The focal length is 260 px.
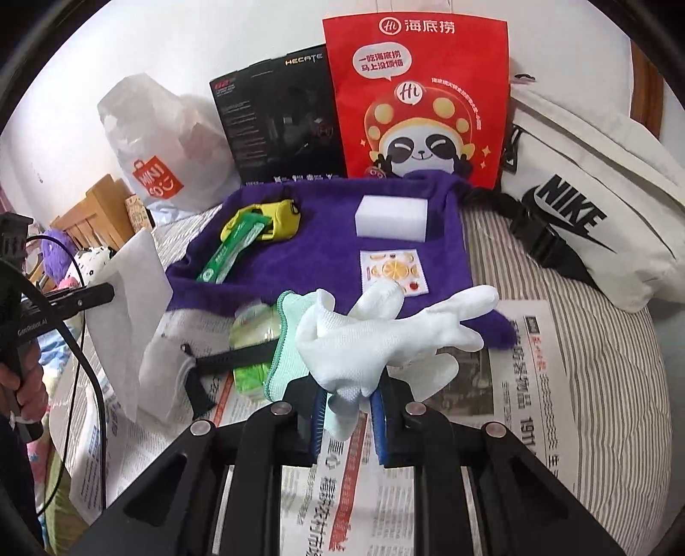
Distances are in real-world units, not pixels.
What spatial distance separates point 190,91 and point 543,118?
607 mm

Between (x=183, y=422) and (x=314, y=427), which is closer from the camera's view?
(x=314, y=427)

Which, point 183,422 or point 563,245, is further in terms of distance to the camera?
point 563,245

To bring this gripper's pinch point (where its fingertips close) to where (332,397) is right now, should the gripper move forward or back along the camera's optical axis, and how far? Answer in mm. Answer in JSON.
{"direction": "back", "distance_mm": 31}

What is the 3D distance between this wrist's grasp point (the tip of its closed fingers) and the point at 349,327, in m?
0.038

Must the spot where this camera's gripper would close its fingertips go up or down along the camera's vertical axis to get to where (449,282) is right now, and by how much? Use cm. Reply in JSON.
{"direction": "up", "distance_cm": 4.4}

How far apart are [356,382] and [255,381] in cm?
13.3

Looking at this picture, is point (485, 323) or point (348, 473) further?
point (485, 323)

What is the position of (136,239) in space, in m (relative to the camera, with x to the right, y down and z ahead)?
(-0.201, -0.049, 0.186)

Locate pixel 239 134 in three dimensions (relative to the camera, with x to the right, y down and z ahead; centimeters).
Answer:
(-18.6, -26.7, 36.2)

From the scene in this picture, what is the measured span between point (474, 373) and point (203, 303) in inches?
11.11

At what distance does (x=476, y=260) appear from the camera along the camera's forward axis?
272 mm

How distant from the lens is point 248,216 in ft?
1.084

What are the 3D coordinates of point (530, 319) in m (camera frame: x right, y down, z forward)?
(0.177, 0.028, 0.210)

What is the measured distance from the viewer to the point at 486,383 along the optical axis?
18.2 centimetres

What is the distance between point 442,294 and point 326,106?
300 millimetres

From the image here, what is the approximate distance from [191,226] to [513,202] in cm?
53.2

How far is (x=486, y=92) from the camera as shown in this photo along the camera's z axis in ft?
0.724

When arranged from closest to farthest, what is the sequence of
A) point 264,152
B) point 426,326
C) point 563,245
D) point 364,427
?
point 426,326 < point 364,427 < point 563,245 < point 264,152

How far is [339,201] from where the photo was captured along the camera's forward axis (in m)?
0.357

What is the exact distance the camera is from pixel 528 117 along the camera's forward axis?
21.6cm

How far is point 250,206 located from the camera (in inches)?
13.96

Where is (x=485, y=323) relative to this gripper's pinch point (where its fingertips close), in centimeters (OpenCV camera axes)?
(11.0, -1.0, 6.3)

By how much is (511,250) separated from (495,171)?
0.121 metres

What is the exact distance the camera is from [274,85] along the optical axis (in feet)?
0.944

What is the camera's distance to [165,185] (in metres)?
0.357

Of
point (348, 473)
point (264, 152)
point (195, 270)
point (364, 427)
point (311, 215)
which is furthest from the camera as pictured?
point (264, 152)
